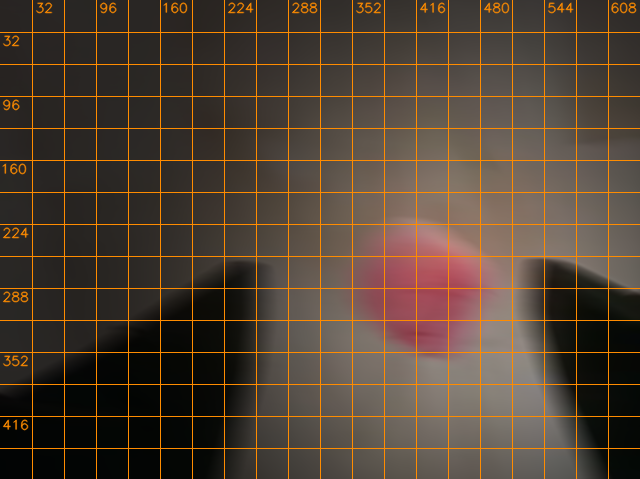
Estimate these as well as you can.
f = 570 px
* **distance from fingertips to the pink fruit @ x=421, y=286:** 0.013 metres
